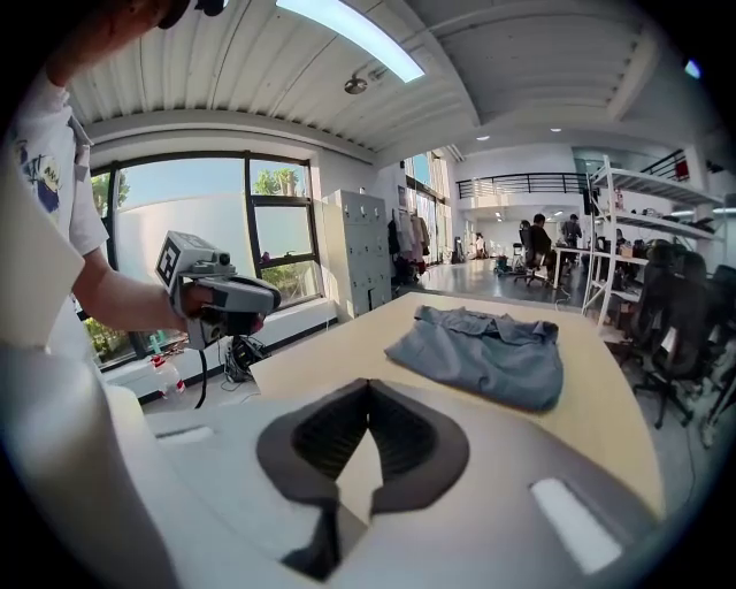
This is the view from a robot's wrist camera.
- Between the point at x=285, y=305 and the point at x=321, y=161, how far is it in m?
- 2.19 metres
- Compute the norm of the vector from the point at x=282, y=293 to the point at x=343, y=185. Use m.
- 1.92 metres
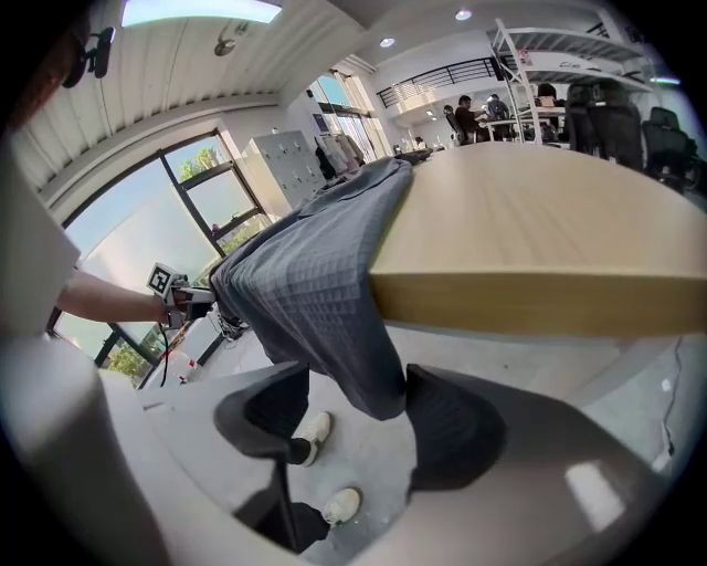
- Between the point at x=218, y=342 and the point at x=331, y=133, how far is it in m?
- 4.57 metres
- Compute the norm of the vector from the point at x=359, y=179 to the point at x=375, y=128. Use m.
- 7.15 metres
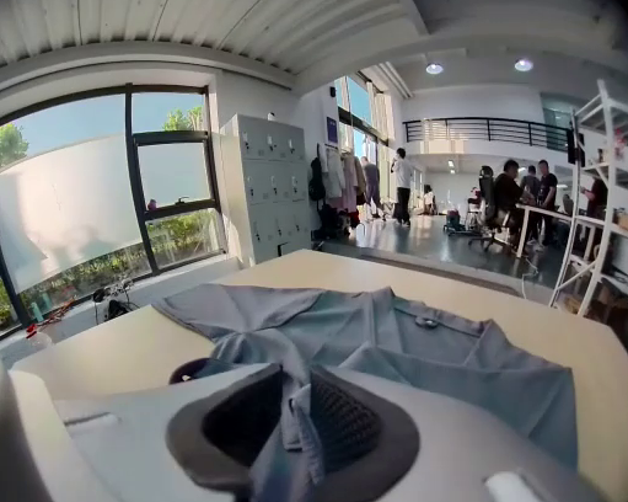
- Between the point at x=349, y=129 and the point at x=207, y=170, how far is it in m?
- 3.56 metres
- Compute the norm of the vector from the point at x=354, y=255 to the point at x=375, y=266. Use m.
- 2.18 metres
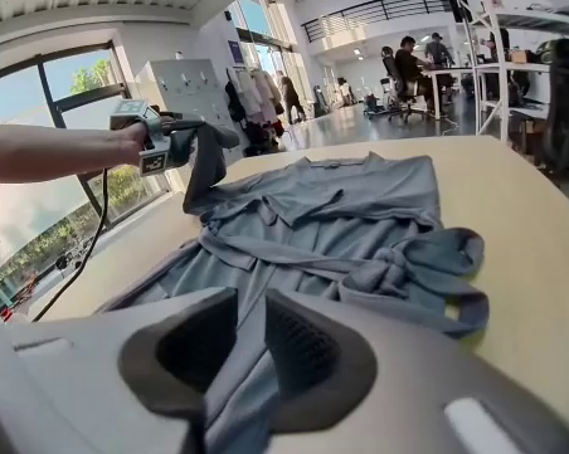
- Between the point at x=203, y=171 and the point at x=123, y=52, how far is it in m?
- 2.46 metres
- Compute the norm of the vector from the point at x=413, y=97 to the point at x=270, y=189. Use m.
- 3.28 metres
